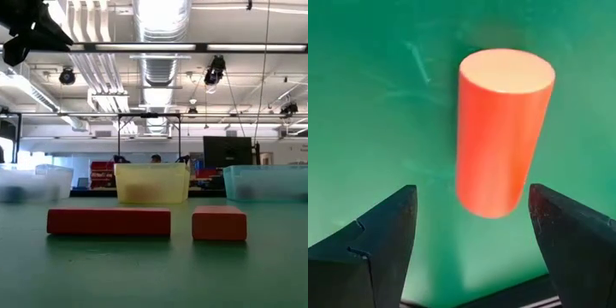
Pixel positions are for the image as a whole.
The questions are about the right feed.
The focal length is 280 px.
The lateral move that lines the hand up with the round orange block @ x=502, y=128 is 6 millimeters to the right.
